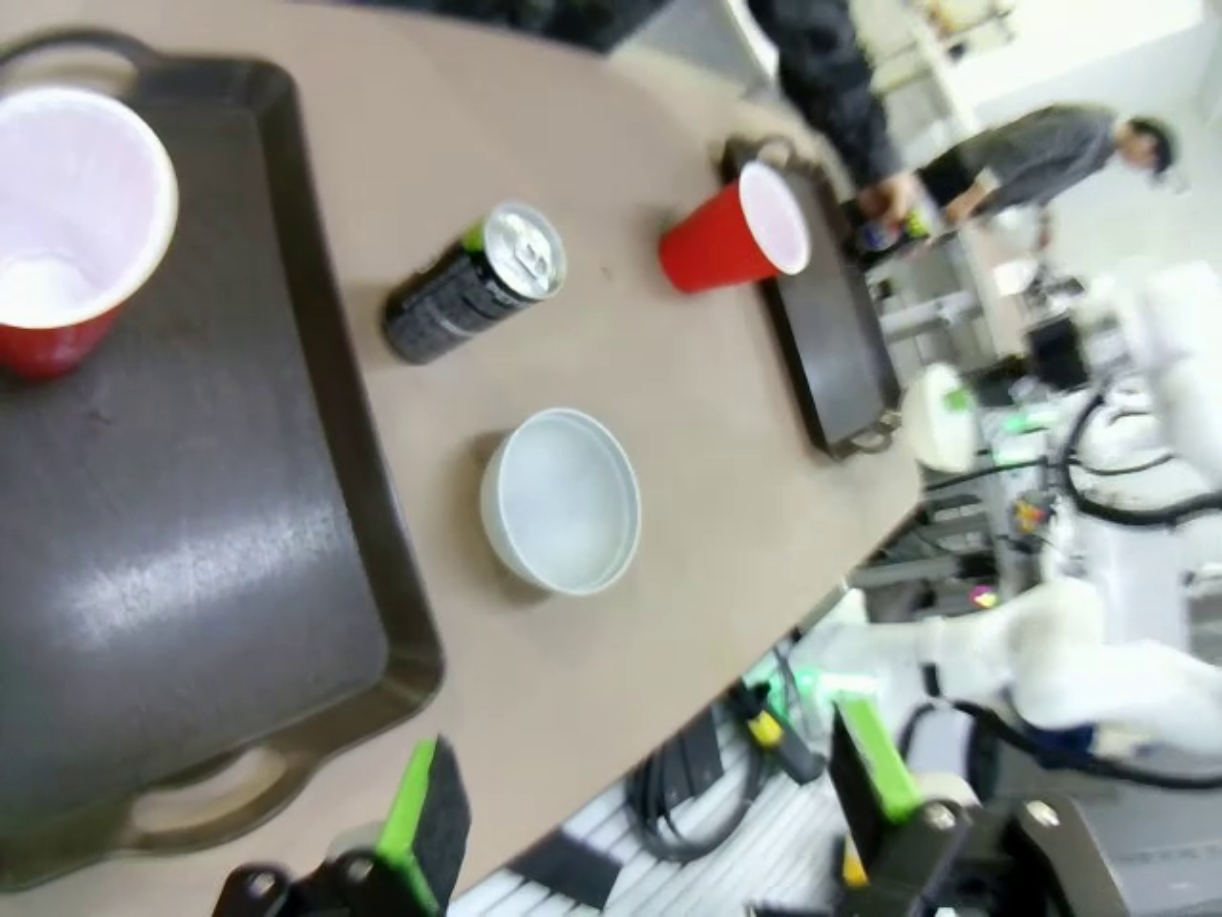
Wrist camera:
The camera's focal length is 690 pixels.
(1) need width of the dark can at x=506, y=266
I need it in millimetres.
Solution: The estimated width of the dark can at x=506, y=266 is 47 mm.
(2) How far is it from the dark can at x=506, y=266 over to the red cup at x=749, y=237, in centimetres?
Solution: Taking depth into account, the dark can at x=506, y=266 and the red cup at x=749, y=237 are 27.7 cm apart.
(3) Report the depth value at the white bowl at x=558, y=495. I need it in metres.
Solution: Relative to the camera, the white bowl at x=558, y=495 sits at a depth of 0.469 m.
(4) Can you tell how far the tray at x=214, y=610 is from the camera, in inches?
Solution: The tray at x=214, y=610 sits 12.0 in from the camera.
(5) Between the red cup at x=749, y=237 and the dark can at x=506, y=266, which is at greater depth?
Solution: Of the pair the red cup at x=749, y=237 and the dark can at x=506, y=266, the one farther out is the red cup.
